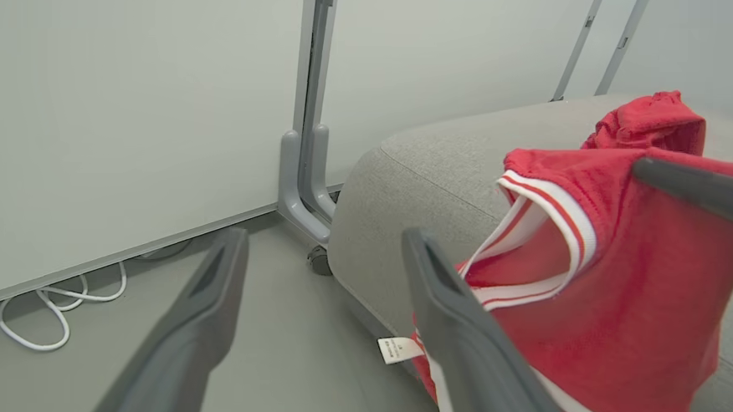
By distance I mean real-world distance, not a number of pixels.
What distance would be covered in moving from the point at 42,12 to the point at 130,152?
212 mm

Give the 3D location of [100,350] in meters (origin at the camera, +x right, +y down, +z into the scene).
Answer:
(-0.404, 0.222, 0.588)

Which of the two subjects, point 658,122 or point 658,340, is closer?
point 658,340

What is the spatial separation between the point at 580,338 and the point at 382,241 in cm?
32.9

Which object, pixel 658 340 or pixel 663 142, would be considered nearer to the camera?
pixel 658 340

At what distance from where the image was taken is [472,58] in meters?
1.078

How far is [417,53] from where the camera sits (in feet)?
3.075

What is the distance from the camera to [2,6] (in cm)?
41.7

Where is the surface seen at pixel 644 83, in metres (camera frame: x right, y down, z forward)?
(0.864, -0.382, 1.309)

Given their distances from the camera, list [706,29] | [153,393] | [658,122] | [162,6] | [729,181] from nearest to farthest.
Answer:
[153,393] → [729,181] → [658,122] → [162,6] → [706,29]

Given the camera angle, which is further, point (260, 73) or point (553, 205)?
point (260, 73)

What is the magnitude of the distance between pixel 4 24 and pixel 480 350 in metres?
0.607

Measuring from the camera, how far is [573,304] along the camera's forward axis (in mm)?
225

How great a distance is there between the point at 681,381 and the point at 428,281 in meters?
0.201

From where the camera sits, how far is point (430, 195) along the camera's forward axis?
0.493 m

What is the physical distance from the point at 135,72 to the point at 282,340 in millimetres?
468

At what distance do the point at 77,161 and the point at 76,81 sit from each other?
0.377ft

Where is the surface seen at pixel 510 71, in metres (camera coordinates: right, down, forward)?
(0.422, -0.394, 1.225)

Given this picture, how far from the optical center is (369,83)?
0.887 m

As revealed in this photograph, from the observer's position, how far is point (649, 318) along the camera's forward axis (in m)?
0.203

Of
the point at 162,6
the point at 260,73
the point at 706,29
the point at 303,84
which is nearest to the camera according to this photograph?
the point at 162,6

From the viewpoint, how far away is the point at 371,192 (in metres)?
0.553

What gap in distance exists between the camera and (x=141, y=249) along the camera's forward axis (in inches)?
27.18
